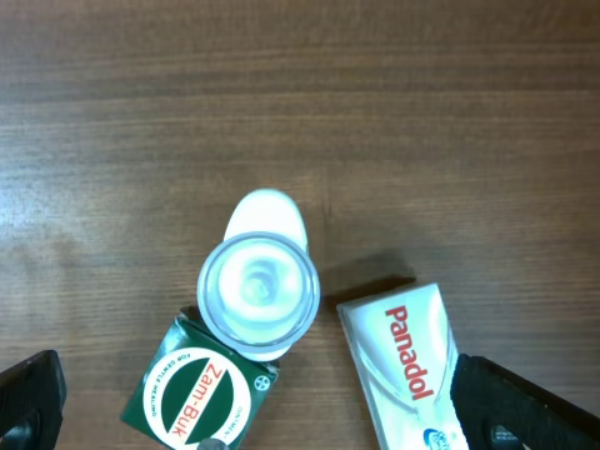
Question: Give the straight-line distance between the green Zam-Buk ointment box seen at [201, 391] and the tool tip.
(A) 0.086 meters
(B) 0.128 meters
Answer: (B) 0.128 meters

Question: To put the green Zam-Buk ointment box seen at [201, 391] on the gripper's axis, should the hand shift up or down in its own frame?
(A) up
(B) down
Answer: (B) down

